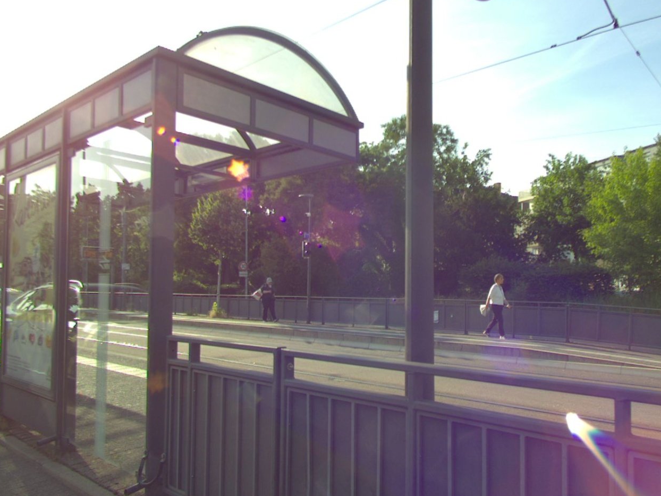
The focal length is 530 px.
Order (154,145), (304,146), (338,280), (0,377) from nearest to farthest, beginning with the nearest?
1. (154,145)
2. (304,146)
3. (0,377)
4. (338,280)

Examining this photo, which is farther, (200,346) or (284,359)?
(200,346)

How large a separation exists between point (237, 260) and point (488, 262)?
18.8 meters

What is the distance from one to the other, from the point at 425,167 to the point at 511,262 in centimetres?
2704

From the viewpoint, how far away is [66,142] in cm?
414

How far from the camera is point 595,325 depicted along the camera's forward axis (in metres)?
12.4

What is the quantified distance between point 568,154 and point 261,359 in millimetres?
27585

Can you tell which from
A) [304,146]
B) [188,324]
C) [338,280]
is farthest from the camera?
[338,280]

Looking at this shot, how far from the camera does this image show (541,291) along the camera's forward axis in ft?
76.1

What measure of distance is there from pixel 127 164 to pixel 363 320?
12.4m

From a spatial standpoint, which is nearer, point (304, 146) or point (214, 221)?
point (304, 146)

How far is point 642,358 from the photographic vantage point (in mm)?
10132

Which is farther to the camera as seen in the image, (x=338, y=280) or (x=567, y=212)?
(x=338, y=280)

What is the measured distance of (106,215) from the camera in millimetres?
3600

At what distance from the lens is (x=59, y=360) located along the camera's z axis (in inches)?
348

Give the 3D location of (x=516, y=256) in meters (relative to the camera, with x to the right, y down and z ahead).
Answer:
(10.56, 0.46, 29.58)

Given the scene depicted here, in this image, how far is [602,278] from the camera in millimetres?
23305

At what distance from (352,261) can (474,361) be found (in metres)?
27.7

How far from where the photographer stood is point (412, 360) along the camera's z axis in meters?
11.8

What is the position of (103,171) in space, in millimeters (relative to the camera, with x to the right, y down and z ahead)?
(-1514, -495, 3642)

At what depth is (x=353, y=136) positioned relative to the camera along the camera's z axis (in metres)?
4.40

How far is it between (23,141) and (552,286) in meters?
22.6

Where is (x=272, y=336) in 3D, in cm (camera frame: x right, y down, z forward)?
(-175, 261, 1607)
